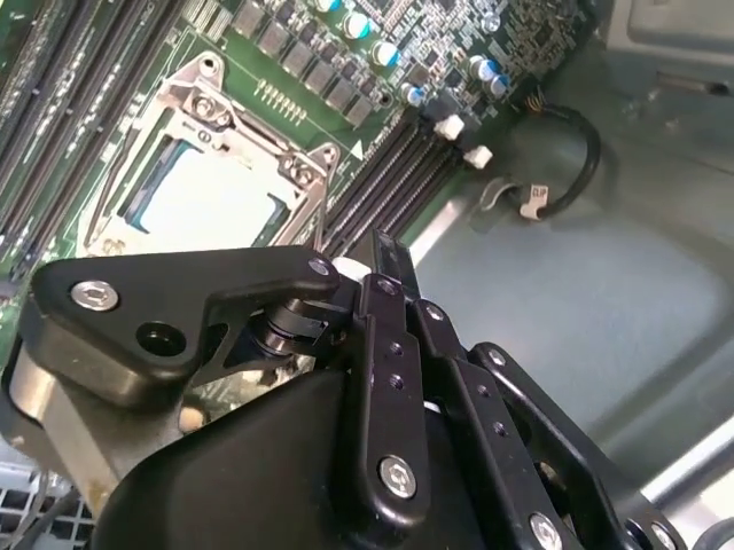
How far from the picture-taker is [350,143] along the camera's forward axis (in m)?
0.192

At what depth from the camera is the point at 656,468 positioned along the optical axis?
0.107 metres

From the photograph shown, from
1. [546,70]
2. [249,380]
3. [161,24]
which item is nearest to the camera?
[161,24]

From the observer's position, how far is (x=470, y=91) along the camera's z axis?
19.5cm

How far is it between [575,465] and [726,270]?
7.3 cm

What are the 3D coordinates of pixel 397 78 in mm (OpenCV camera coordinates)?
(13, -79, 183)

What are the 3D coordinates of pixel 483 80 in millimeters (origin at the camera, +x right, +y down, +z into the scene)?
(49, -81, 188)

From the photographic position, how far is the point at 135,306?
0.070m

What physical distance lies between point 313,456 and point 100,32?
6.06 inches

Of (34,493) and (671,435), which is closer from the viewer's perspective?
(671,435)

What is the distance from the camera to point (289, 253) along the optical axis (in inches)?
4.36

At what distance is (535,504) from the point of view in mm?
70

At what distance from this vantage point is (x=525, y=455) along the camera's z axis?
0.265 feet

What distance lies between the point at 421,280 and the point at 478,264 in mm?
33

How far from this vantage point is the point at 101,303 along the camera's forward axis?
6.7 centimetres

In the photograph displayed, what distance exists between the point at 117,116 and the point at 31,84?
26mm

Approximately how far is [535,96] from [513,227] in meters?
0.058

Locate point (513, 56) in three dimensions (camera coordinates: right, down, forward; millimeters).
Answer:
(63, -93, 192)

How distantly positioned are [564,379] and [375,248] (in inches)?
2.90

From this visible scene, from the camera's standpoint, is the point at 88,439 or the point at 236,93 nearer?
the point at 88,439

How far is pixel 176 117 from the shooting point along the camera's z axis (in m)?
0.164

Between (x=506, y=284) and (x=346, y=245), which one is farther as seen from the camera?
(x=346, y=245)

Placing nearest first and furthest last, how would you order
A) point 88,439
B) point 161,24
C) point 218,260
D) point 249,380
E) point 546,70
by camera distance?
point 88,439 < point 218,260 < point 161,24 < point 546,70 < point 249,380
